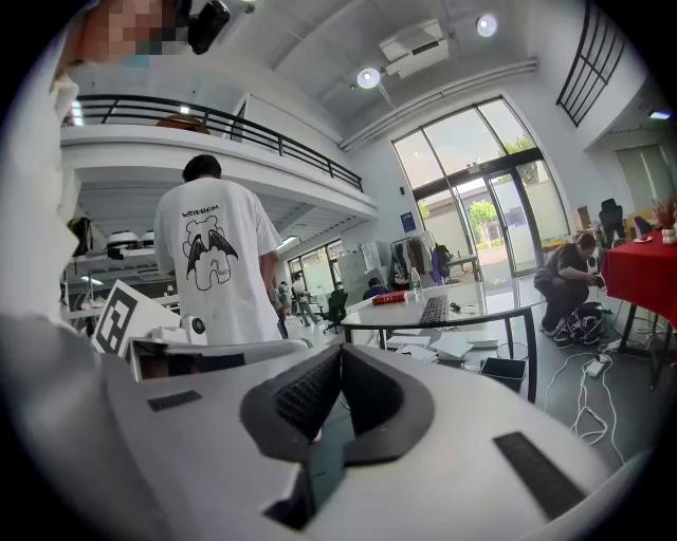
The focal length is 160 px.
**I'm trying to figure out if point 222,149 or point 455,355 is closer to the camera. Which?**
It's point 455,355.

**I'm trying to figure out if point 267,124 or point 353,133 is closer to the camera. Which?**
It's point 267,124.

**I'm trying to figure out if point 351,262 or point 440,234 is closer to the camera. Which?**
It's point 440,234.

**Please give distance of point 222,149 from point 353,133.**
roughly 4.06 meters

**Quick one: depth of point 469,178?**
2.88 meters, roughly.

